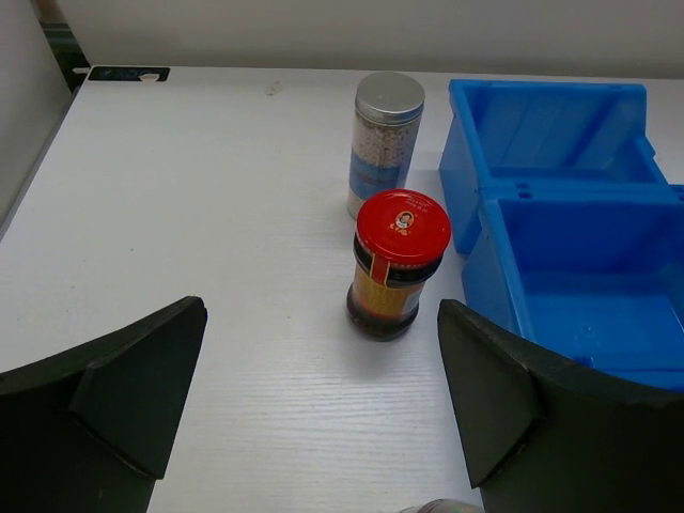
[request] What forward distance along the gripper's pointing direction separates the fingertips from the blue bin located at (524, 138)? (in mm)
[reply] 329 mm
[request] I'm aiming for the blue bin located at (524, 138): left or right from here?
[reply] Right
